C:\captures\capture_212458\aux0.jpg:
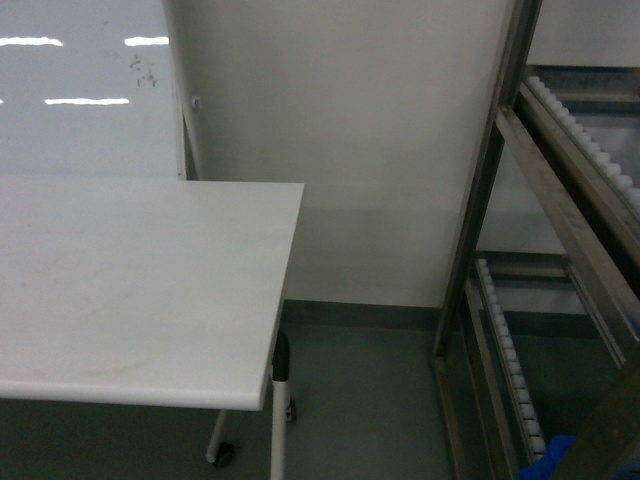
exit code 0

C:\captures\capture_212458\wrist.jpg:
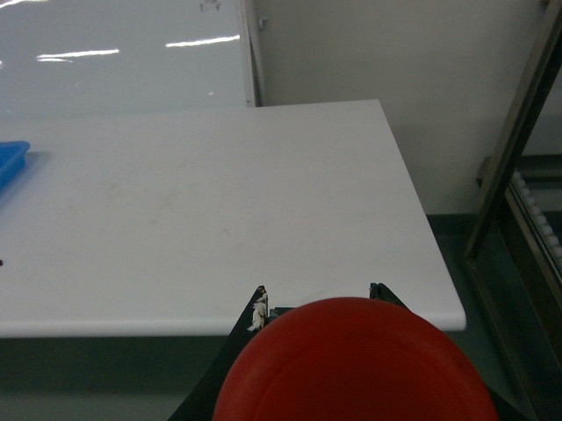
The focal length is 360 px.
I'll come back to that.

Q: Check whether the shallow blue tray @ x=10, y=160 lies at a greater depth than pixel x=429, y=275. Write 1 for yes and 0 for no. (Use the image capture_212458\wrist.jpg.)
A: 1
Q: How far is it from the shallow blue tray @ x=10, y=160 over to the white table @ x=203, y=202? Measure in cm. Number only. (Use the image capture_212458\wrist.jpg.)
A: 33.3
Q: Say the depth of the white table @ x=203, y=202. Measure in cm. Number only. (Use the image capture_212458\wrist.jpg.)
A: 48.6
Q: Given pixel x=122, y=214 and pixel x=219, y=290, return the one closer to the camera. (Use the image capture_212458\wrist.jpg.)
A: pixel x=219, y=290
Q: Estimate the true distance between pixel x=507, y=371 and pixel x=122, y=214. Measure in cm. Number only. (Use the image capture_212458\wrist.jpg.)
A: 102.0
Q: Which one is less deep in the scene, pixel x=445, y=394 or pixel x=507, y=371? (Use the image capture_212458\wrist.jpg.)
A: pixel x=445, y=394
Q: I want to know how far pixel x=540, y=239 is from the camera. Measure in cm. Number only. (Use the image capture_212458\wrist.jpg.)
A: 89.6
